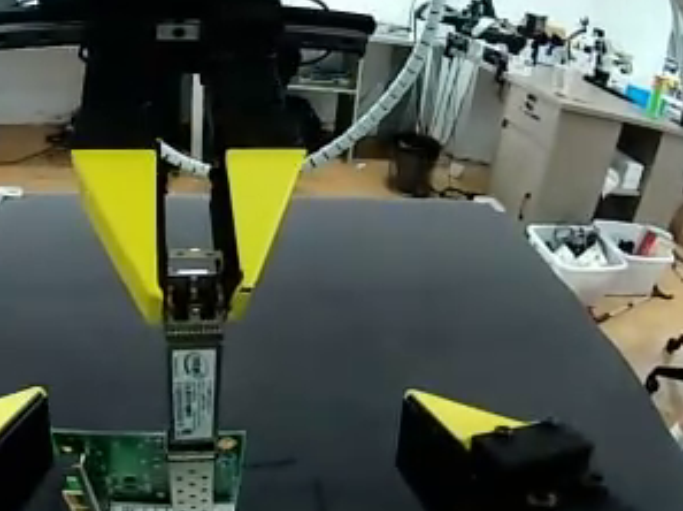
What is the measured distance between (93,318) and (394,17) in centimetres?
285.1

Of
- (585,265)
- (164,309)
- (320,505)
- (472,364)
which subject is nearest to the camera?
(164,309)

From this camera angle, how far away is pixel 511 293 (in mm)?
507

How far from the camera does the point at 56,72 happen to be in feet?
7.69

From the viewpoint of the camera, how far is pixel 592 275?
1780mm

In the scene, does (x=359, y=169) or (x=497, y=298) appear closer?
(x=497, y=298)

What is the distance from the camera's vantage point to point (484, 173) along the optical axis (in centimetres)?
270.9

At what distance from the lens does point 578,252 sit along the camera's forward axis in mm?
1838

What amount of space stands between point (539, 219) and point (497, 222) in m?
1.43

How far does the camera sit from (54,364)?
31.7cm

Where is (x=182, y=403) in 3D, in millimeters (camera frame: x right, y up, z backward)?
(-43, -43, -127)

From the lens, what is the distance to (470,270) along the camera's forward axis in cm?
53.6

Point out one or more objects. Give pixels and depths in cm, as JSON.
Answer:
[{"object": "end circuit board", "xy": [150, 493], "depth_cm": 15.4}, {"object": "optical module", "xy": [194, 360], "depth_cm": 12.1}]

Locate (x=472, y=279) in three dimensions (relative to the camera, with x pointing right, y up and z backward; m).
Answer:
(0.146, -0.027, -0.521)

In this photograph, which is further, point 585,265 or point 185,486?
point 585,265

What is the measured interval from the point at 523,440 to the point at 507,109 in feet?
6.96

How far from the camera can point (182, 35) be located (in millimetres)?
155

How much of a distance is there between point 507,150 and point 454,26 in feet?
2.27
